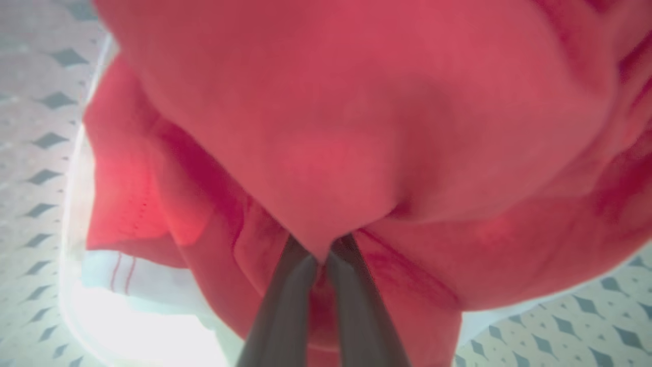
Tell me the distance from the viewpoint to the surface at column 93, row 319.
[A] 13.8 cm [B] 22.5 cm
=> A
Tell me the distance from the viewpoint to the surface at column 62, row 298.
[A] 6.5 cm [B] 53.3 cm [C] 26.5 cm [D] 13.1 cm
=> D
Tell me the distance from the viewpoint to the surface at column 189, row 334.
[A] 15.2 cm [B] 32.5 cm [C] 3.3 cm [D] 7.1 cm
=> A
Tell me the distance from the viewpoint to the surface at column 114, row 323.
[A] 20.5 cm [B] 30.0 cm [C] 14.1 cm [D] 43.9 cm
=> C
